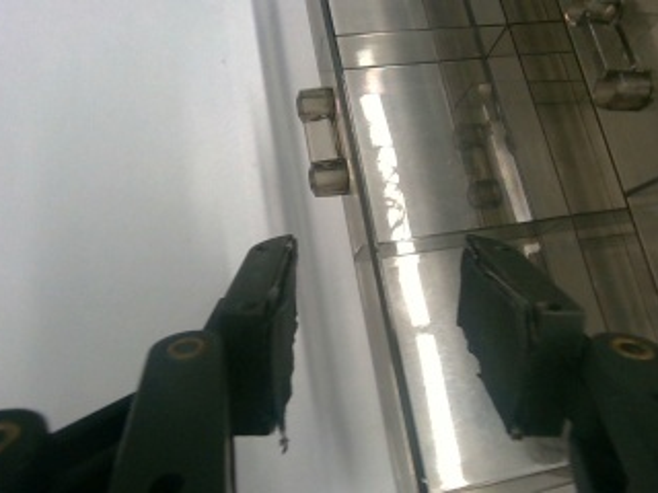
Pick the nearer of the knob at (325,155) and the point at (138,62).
The knob at (325,155), by the look of it.
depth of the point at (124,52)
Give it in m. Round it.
Looks like 0.19 m.
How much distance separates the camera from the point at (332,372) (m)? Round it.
I'd say 0.16 m.
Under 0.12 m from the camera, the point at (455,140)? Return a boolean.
False
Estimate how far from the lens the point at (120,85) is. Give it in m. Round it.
It's roughly 0.18 m from the lens.
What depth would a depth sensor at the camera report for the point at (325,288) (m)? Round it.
Depth: 0.17 m.
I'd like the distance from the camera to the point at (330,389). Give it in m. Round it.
Roughly 0.16 m from the viewpoint.
